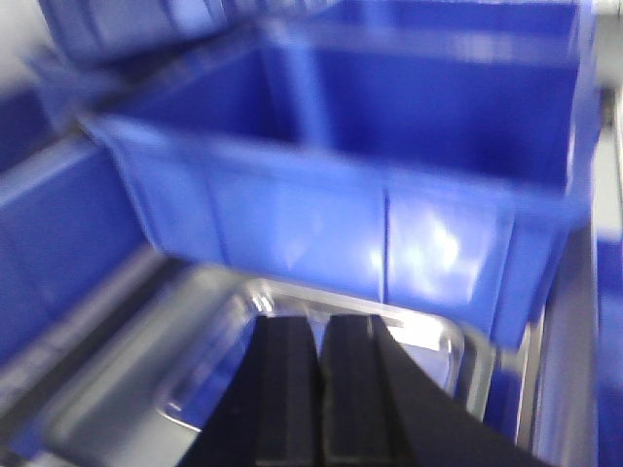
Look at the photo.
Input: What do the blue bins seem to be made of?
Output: Smooth, shiny plastic
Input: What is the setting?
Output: It looks like a work or storage area with bins and a tray close together.
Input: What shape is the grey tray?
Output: It looks roughly rectangular with rounded corners.
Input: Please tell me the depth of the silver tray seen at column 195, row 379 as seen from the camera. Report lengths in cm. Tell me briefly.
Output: Roughly 43.0 cm.
